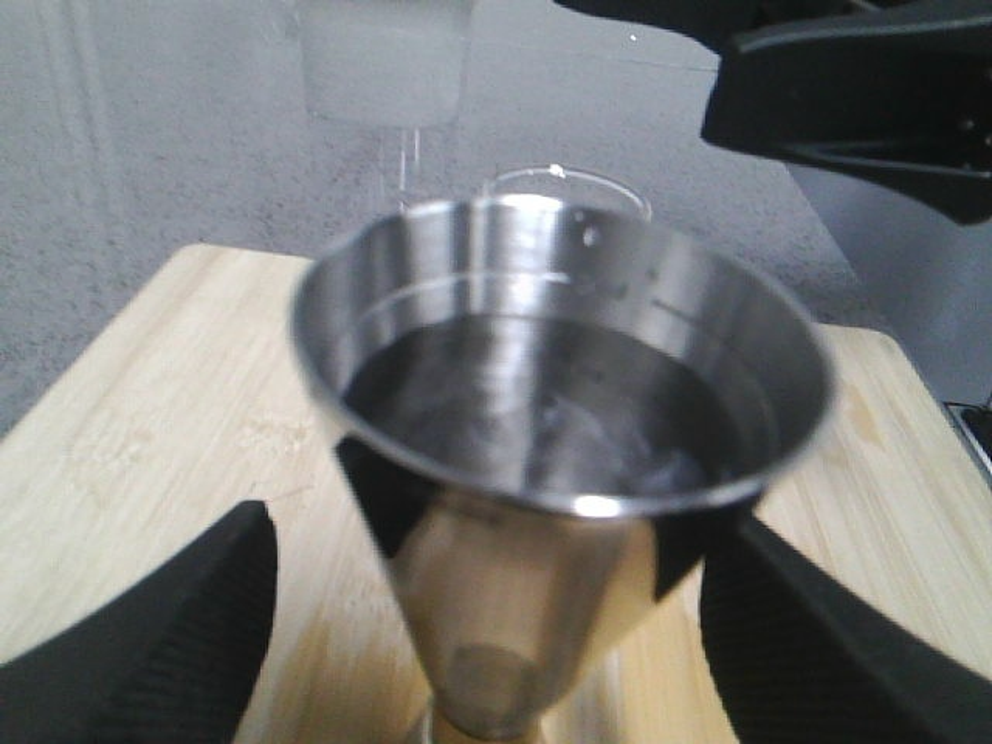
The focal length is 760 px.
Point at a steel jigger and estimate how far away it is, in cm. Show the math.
Position in the image: (566, 388)
Endpoints: (510, 196), (649, 610)
Size in pixels = √((649 − 510)² + (610 − 196)²) = 437 px
Real size ≈ 4.7 cm
Depth = focal length × real size / size in pixels = 760 × 4.7 / 437 = 8.2 cm
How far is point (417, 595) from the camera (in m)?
0.075
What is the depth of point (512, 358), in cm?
8.9
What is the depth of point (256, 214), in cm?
36.4
